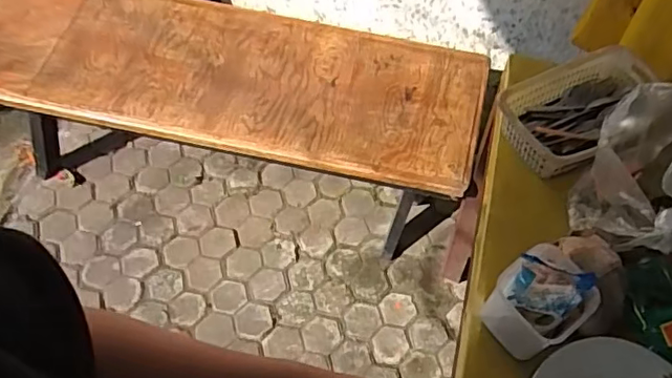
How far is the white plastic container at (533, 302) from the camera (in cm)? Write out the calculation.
Opposite edges: (499, 344), (578, 265)
Physical span: about 12.3 cm
Span in the image = sqrt((578 - 499)^2 + (344 - 265)^2) = 112 px
Focal length: about 580 px
Depth = focal length * physical span / span in the image = 580 * 12.3 / 112 = 63.7 cm
